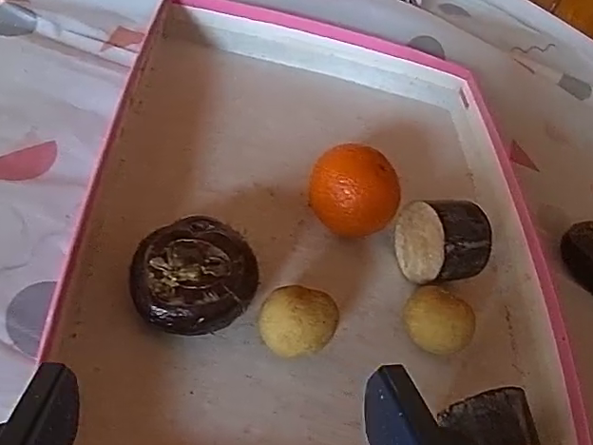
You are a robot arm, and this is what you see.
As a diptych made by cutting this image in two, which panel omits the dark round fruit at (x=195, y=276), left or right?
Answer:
right
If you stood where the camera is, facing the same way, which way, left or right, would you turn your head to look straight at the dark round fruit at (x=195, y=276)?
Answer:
left
